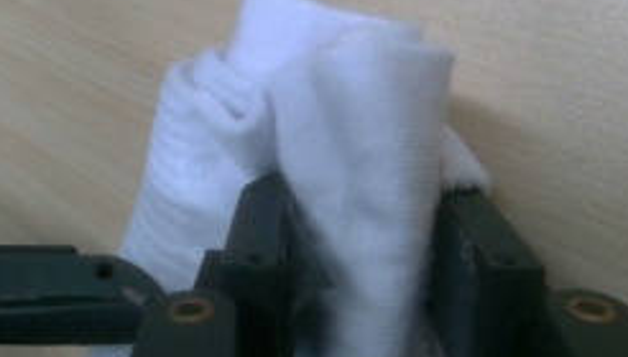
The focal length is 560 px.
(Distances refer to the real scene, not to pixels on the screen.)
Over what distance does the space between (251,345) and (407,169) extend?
0.031 metres

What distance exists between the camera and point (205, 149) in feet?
0.309

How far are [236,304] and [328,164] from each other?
0.024 m

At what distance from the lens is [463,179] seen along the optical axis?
104mm

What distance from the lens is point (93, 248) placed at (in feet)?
0.553

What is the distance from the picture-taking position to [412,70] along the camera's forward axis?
7.6cm

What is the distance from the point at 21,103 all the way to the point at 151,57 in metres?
0.064

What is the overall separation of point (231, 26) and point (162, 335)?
97 millimetres

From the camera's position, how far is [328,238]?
84 mm

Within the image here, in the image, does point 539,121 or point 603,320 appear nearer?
point 603,320

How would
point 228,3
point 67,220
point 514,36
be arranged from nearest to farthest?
point 514,36 < point 228,3 < point 67,220

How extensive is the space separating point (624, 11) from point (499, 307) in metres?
0.061

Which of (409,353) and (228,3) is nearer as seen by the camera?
(409,353)

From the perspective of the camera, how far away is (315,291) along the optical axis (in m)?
0.084

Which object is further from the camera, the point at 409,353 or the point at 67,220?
the point at 67,220

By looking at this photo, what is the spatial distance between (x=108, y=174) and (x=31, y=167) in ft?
0.128

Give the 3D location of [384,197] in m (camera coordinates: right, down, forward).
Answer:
(0.010, 0.003, 0.077)

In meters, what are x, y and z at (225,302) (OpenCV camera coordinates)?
(-0.011, 0.015, 0.067)

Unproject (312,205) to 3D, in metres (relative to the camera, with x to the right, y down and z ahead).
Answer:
(0.000, 0.004, 0.084)

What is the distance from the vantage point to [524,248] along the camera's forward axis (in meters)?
0.072

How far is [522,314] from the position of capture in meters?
0.069

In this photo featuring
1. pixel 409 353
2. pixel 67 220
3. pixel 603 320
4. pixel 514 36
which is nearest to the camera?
pixel 603 320

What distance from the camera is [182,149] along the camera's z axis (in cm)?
9.5
